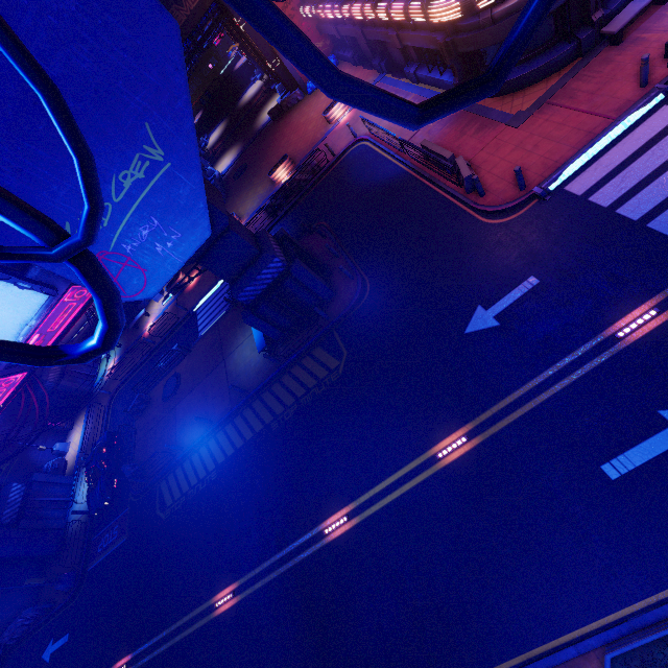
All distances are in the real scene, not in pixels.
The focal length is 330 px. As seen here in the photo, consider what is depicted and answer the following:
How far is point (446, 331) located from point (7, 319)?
14400 mm

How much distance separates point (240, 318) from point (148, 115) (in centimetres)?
1443

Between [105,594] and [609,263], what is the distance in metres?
28.2

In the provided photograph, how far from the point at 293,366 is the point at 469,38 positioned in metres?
16.6

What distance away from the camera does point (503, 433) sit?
10.1 meters

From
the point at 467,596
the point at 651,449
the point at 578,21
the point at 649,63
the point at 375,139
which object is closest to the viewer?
the point at 651,449

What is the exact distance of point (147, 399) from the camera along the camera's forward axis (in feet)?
80.8

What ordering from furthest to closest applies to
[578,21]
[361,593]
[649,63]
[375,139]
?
[375,139] > [578,21] > [649,63] > [361,593]

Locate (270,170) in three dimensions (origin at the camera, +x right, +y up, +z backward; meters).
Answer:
(-5.13, 13.27, -27.14)

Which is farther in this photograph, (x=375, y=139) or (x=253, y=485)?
(x=375, y=139)

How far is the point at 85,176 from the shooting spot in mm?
1038

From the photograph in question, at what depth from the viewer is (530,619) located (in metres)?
8.08

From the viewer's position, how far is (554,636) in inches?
304

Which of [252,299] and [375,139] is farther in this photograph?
[375,139]

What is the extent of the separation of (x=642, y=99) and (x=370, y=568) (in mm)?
18411

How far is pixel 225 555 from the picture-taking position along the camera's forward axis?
14.6 m

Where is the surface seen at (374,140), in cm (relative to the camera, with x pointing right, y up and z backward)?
(254, 1222, -2108)

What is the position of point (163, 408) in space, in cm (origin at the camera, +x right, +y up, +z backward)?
(-1178, -515, -2305)

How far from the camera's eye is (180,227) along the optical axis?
1012cm

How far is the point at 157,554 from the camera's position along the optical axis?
17344 mm

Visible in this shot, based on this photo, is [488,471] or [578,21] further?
[578,21]

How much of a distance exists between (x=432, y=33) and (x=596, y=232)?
12975 millimetres

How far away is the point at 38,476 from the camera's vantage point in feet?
82.5
